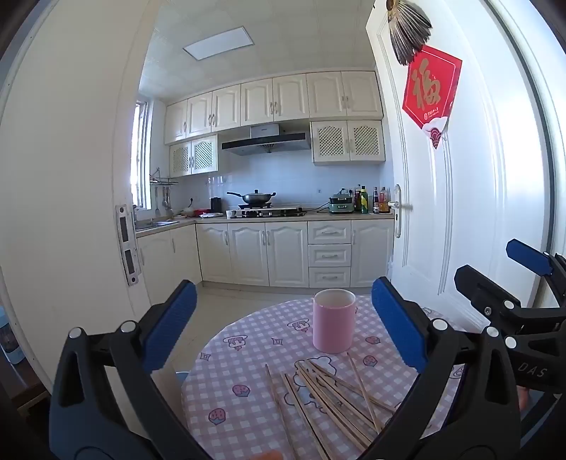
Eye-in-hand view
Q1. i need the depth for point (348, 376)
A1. 0.3 m

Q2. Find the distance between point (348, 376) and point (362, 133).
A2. 2.2 m

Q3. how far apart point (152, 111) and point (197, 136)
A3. 0.7 m

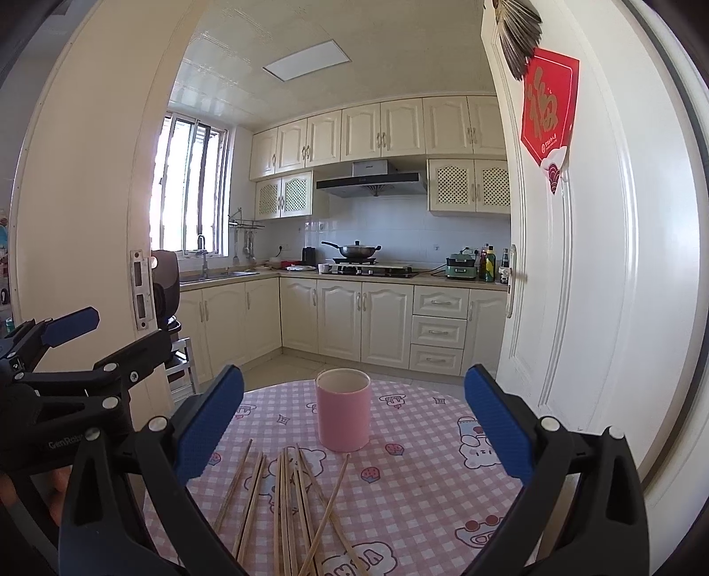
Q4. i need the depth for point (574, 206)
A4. 0.4 m

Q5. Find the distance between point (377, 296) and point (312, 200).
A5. 1.1 m

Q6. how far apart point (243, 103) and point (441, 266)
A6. 2.3 m

